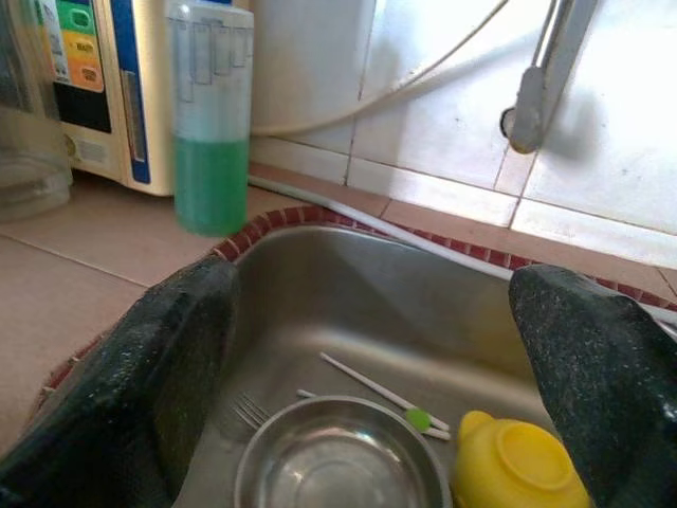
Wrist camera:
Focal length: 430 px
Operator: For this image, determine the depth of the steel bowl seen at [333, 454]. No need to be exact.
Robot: About 15 inches.
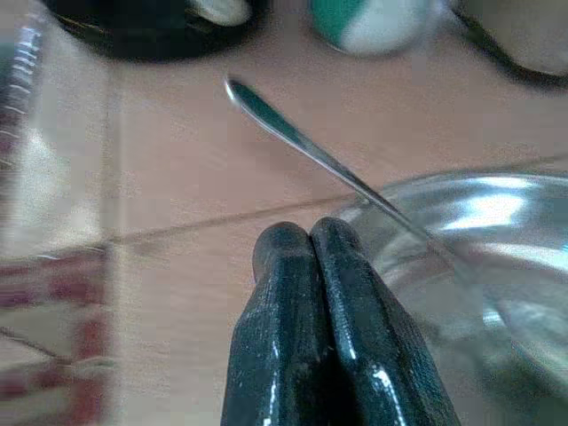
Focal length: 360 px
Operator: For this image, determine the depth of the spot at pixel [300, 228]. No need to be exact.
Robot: About 4 inches.
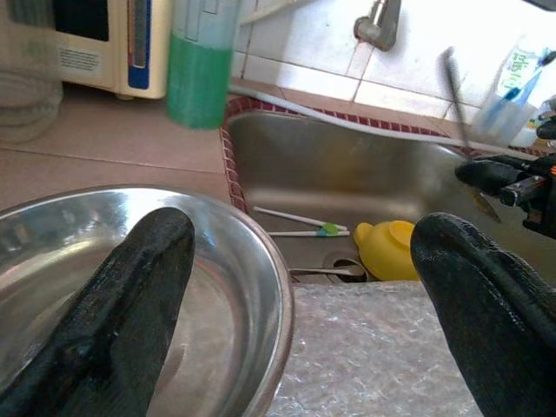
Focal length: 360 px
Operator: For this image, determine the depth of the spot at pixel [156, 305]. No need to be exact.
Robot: About 3 inches.
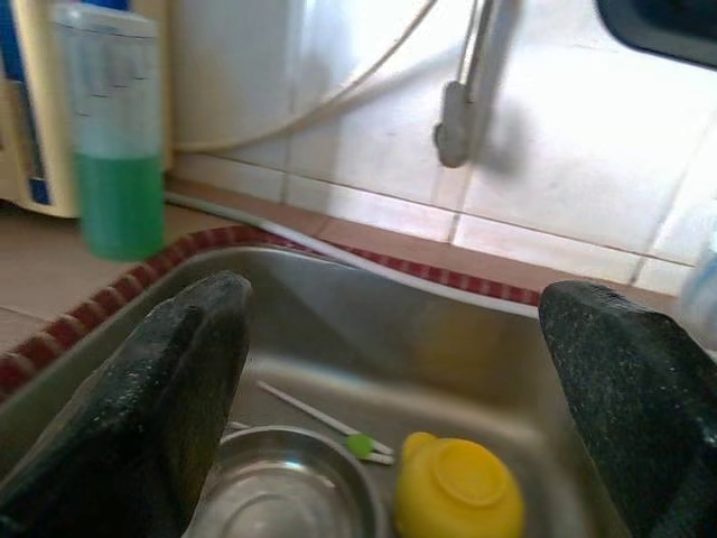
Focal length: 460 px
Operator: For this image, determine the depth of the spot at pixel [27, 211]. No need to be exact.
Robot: About 15 inches.
